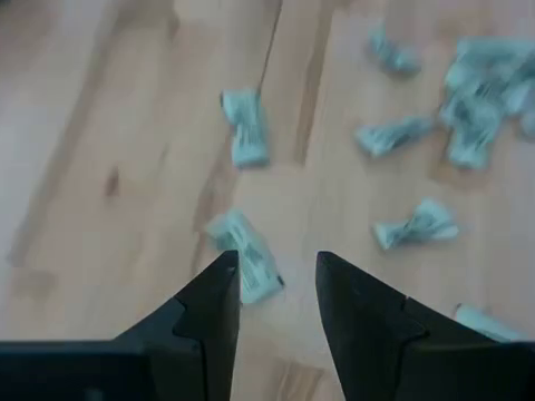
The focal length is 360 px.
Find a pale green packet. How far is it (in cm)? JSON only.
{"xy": [232, 232], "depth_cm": 23.7}
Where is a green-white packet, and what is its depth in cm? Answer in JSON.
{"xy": [241, 105], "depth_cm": 26.9}
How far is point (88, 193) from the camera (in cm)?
24.4
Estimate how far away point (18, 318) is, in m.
0.22
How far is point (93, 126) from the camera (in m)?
0.26
